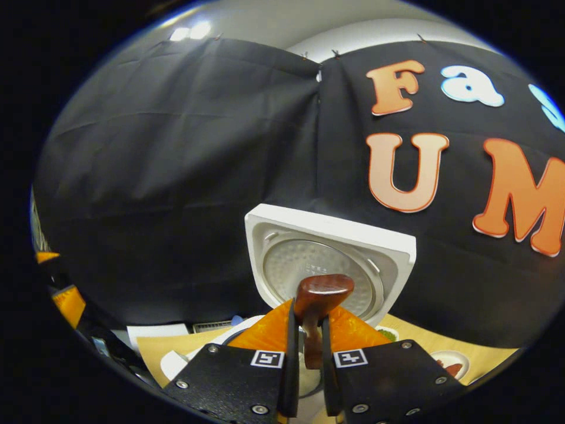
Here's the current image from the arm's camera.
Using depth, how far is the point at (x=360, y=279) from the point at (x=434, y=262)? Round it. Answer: ~42 cm
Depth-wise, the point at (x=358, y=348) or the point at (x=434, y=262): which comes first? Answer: the point at (x=358, y=348)
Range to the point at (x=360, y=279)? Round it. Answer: ~21 cm
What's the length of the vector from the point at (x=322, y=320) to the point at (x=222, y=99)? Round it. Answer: ~98 cm
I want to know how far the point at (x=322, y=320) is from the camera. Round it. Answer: ~10 cm
